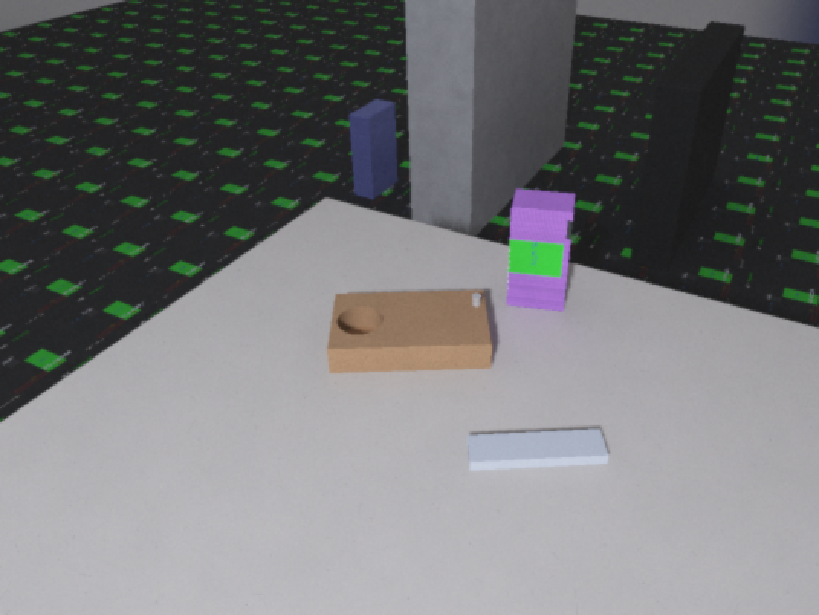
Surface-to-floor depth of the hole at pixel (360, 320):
2.5 cm
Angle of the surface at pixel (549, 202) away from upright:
89 deg
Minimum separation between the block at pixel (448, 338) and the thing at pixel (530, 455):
9.2 cm
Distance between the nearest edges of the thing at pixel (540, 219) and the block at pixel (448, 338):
2.8 cm
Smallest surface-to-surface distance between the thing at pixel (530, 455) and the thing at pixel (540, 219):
17.6 cm
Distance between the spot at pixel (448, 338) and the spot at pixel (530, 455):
14.2 cm
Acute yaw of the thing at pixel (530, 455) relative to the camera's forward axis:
90 deg
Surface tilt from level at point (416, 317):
0 deg
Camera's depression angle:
36 deg
